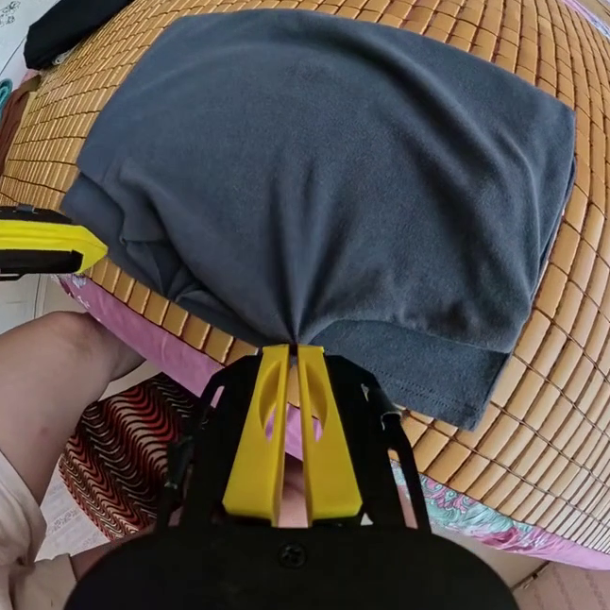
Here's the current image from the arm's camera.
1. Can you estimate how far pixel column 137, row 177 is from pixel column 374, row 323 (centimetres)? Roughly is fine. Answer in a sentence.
Pixel column 374, row 323 and pixel column 137, row 177 sit about 28cm from each other.
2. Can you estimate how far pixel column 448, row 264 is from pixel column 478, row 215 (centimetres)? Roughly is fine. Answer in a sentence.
Pixel column 478, row 215 and pixel column 448, row 264 sit about 5cm from each other.
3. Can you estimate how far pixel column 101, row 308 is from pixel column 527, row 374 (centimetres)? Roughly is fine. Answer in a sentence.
Pixel column 527, row 374 and pixel column 101, row 308 sit about 47cm from each other.
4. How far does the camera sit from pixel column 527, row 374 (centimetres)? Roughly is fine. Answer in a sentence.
Pixel column 527, row 374 lies at roughly 18cm from the camera.
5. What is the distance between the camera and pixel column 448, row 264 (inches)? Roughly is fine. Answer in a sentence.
Pixel column 448, row 264 sits 7in from the camera.
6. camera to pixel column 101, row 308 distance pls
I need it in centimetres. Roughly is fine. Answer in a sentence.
From where the picture was taken, pixel column 101, row 308 is about 28cm away.
